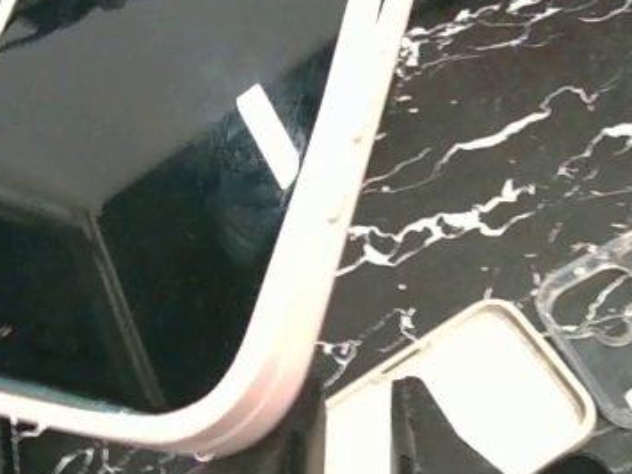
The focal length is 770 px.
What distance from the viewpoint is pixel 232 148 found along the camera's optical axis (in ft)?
0.358

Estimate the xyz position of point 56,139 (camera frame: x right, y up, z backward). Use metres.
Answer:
(-0.039, 0.014, -0.124)

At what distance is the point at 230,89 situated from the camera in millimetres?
113

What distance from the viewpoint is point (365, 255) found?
1.240ft

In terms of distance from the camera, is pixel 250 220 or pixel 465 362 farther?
pixel 465 362

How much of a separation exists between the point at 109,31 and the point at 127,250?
1.57 inches

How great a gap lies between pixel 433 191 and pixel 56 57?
27.4 cm

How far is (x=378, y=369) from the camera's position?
333 millimetres

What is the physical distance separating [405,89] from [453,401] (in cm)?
19.2

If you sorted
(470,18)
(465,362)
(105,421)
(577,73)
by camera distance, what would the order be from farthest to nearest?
(470,18) → (577,73) → (465,362) → (105,421)

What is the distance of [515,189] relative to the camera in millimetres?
369

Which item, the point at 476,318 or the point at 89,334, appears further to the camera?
the point at 476,318

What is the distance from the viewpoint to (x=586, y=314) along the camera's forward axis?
0.317 metres

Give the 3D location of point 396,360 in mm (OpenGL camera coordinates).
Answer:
(35, -54, -332)

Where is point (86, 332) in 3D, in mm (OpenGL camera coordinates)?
(-30, -13, -106)

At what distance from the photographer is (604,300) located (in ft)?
1.042

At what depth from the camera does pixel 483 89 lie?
413 millimetres

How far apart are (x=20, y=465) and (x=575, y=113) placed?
1.063 ft

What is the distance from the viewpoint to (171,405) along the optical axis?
96mm

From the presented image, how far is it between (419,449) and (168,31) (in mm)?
73

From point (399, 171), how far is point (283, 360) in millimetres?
313

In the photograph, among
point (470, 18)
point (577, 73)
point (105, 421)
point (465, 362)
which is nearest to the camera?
point (105, 421)
